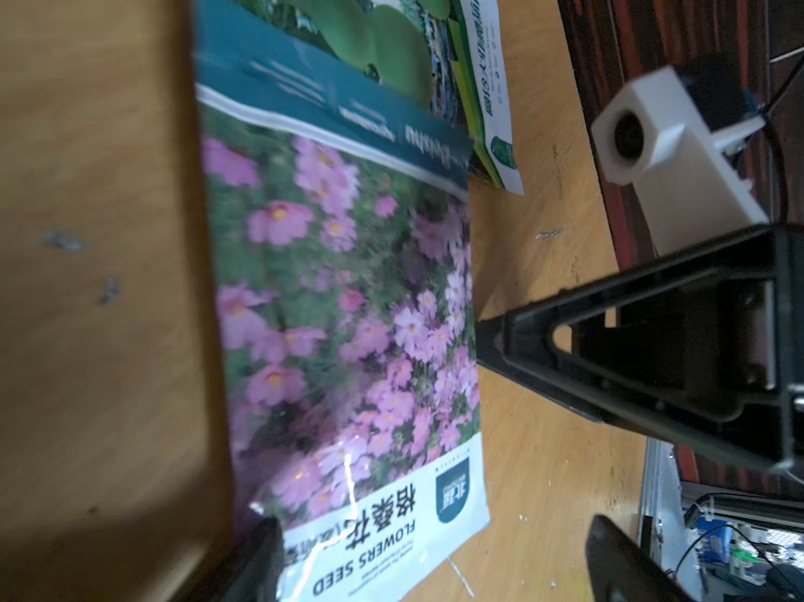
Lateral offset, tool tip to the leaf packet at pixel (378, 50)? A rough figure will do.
Left 2 centimeters
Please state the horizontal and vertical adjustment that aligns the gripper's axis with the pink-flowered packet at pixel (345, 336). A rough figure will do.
Left 3 centimeters and up 3 centimeters
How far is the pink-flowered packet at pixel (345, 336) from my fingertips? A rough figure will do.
~6 centimeters
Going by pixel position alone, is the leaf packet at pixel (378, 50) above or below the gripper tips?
Above
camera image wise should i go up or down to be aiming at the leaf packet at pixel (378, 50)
Up
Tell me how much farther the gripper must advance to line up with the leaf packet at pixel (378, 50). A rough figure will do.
~10 centimeters
